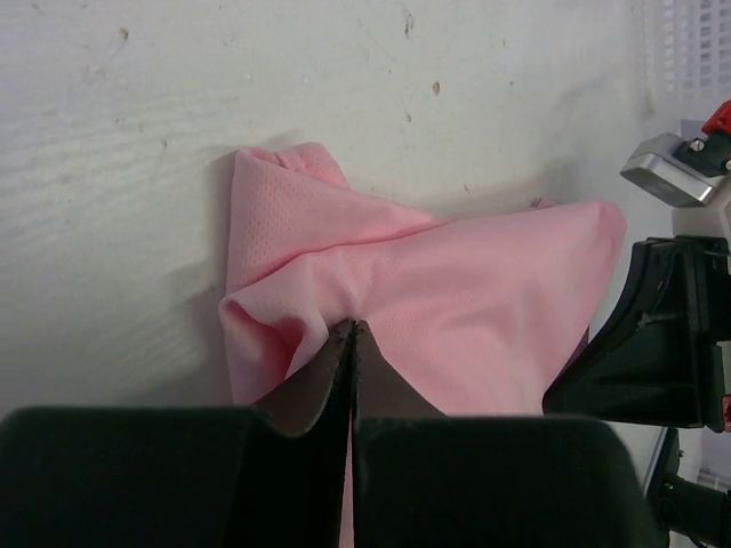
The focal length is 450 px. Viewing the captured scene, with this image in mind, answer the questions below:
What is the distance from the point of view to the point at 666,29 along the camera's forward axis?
458 millimetres

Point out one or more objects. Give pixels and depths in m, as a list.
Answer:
- pink cloth (456, 308): 0.189 m

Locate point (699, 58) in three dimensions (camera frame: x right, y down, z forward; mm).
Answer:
(381, -256, 514)

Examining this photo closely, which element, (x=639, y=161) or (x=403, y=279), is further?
(x=639, y=161)

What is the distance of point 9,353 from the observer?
0.09 meters

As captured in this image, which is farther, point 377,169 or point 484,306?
point 484,306

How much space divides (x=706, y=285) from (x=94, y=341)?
265 millimetres

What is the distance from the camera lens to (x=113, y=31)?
0.317ft

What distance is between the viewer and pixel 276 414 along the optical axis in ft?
0.25

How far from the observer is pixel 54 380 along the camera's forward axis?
0.09m

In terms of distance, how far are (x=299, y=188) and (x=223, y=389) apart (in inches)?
2.38

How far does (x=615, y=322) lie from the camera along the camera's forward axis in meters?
0.26

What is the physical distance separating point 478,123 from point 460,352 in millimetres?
107

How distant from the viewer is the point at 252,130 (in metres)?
0.12

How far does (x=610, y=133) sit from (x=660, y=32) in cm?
18.7

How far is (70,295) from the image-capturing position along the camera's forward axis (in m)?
0.09

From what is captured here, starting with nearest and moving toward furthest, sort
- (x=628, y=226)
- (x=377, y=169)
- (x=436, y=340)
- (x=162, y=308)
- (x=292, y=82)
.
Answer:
1. (x=162, y=308)
2. (x=292, y=82)
3. (x=377, y=169)
4. (x=436, y=340)
5. (x=628, y=226)

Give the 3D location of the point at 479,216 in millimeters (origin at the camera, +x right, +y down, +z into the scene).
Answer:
(51, -30, 215)
